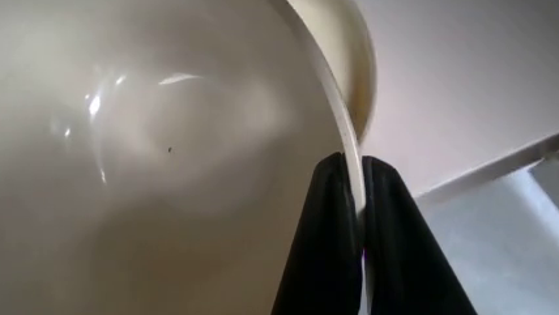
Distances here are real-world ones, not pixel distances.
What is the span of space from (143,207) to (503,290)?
56.0 centimetres

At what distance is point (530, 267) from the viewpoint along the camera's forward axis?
56.7 centimetres

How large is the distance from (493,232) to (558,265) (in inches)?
3.85

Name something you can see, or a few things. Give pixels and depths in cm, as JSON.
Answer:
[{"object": "bowl", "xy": [103, 170], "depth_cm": 20.2}]

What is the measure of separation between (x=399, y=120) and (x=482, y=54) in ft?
0.20

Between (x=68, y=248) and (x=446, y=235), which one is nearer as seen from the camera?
(x=68, y=248)

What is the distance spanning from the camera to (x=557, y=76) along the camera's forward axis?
223 millimetres

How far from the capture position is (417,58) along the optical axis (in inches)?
9.80

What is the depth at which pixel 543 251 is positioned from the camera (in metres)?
0.56

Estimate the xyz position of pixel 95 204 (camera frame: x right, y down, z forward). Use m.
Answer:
(-0.082, 0.022, 0.201)

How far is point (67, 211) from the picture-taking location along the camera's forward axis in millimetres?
197

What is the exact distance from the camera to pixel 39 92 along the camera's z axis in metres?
0.19

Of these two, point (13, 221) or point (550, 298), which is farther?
point (550, 298)

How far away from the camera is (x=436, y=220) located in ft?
2.01

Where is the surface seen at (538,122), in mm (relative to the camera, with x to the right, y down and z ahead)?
(144, -20, 225)

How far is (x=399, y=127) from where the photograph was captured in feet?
0.82

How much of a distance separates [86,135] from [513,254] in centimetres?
58.6

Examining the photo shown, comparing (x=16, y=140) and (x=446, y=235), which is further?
(x=446, y=235)
